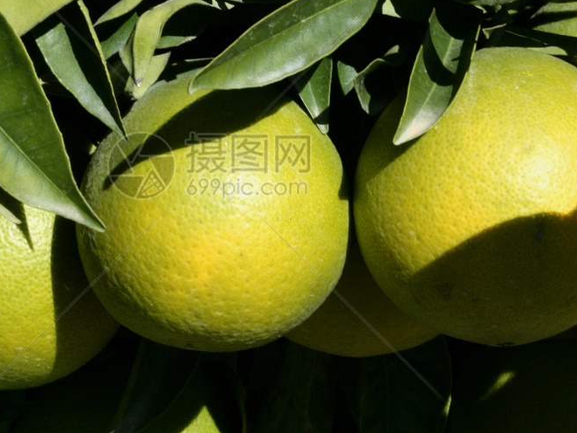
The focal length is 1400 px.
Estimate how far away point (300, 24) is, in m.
0.40
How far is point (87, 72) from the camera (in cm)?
41.3
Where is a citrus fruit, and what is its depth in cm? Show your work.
Pixel: (216, 217)
Edges: (133, 328), (298, 107)
Size in the image = sqrt((298 - 133)**2 + (328 - 107)**2) = 276 px
Physical size ~ 7.9 cm
Distance from the camera = focal length * physical size / size in the image = 1400 * 7.9 / 276 = 40.1 cm
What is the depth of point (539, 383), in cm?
48.2
